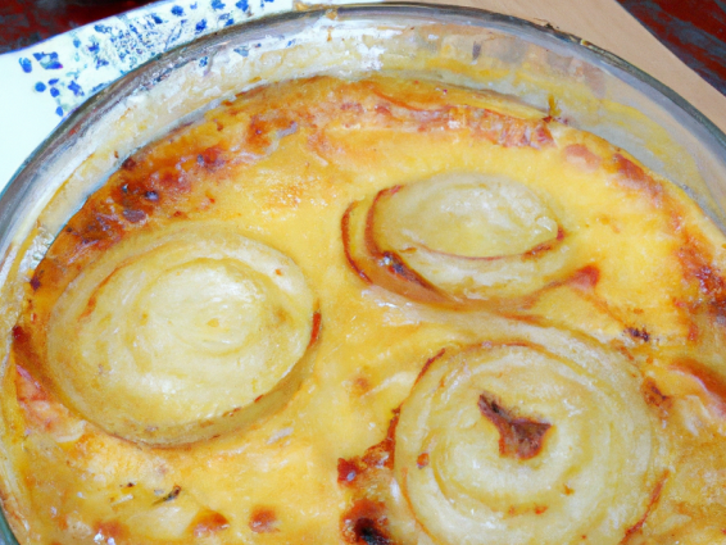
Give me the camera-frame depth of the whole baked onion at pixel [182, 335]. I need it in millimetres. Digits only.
251
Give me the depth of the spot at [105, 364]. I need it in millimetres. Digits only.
250
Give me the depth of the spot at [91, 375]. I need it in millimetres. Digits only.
250
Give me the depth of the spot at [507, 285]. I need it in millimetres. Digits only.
258
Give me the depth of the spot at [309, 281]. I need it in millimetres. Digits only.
253
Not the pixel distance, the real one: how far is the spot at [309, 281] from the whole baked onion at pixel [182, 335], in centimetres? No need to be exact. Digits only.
4
